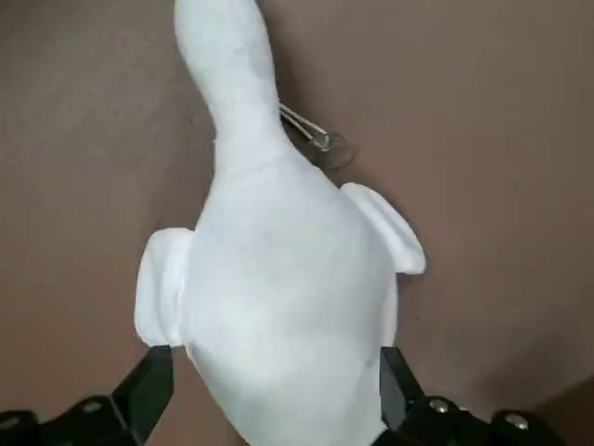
Estimate the distance that separates the spot at (22, 227) and the goose near (270, 297). Use centimetres.
18.7
Estimate the distance that separates the spot at (260, 187) and the spot at (260, 355). Use centimetres.
7.3
Estimate the distance that separates the spot at (221, 49) and the spot at (472, 133). Use centimetres.
15.0
Estimate the distance that separates the spot at (336, 163) and the spot at (419, 265). Use centimetres.
7.7
